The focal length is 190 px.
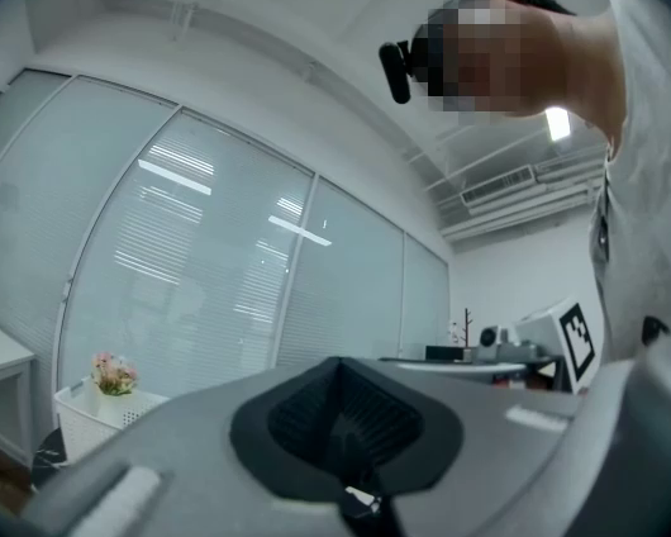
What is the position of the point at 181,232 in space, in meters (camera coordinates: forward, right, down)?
(0.812, -0.795, -0.186)

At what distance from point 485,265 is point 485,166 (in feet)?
4.239

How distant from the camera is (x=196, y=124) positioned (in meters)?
0.895

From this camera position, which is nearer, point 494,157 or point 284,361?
point 284,361

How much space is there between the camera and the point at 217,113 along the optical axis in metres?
0.965

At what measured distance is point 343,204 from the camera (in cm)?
150.4

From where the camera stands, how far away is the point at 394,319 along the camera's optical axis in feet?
5.266

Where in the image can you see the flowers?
[113, 374]

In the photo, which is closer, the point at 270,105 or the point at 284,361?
the point at 284,361

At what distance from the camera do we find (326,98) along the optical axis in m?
1.622

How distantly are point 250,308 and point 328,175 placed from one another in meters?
1.143

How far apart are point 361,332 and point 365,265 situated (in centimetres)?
52.2

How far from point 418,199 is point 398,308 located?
57.31 inches

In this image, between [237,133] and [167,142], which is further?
[237,133]

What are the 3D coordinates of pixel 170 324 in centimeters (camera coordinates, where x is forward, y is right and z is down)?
(71.8, -78.9, 27.5)

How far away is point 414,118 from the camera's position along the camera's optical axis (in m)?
1.591

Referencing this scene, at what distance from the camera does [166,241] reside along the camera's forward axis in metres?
0.760

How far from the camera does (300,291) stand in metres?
1.156
